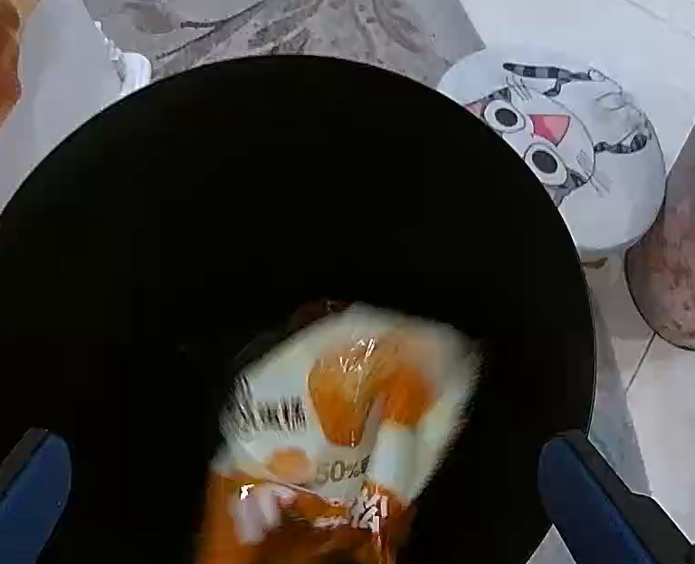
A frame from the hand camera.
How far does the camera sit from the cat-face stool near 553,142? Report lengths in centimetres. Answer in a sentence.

The camera sees the cat-face stool near 553,142 at a depth of 52.8cm.

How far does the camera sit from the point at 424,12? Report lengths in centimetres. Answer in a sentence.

The camera sees the point at 424,12 at a depth of 83.9cm.

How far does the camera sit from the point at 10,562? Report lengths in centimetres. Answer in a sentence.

The camera sees the point at 10,562 at a depth of 7.3cm.

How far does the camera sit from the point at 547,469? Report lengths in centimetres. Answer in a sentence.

The camera sees the point at 547,469 at a depth of 10.6cm.

